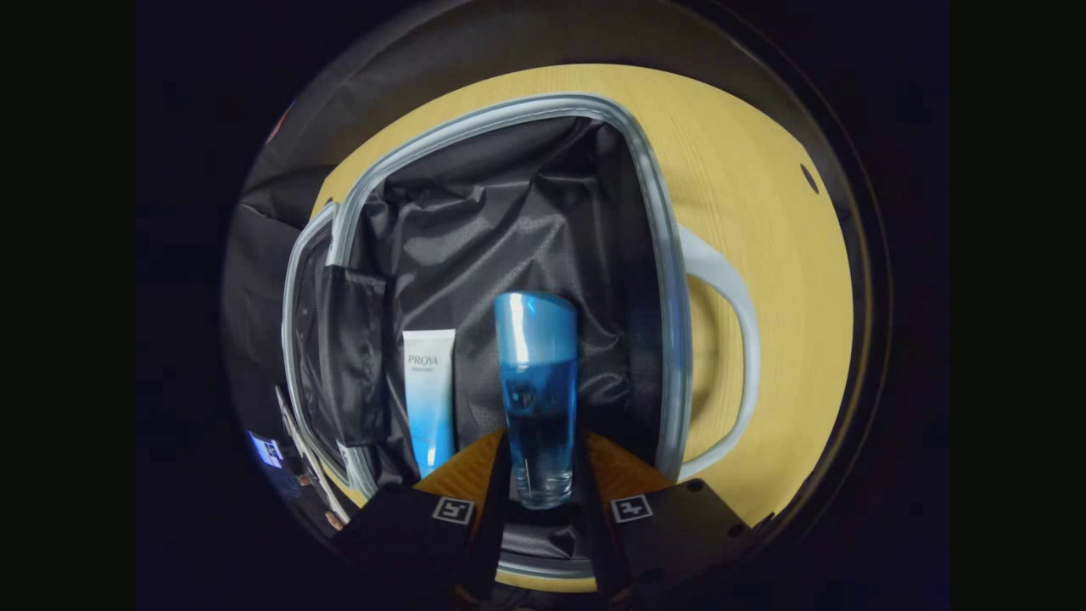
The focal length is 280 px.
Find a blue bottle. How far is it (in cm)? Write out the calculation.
Position in the image: (536, 389)
Edge pixels: (503, 402), (577, 397)
Apparent size = sqrt((577 - 503)^2 + (402 - 397)^2) = 74 px
Real size ≈ 3.4 cm
Distance = focal length * real size / apparent size = 280 * 3.4 / 74 = 12.9 cm
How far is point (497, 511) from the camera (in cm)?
7.7
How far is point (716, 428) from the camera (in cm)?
20.0
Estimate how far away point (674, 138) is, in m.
0.204
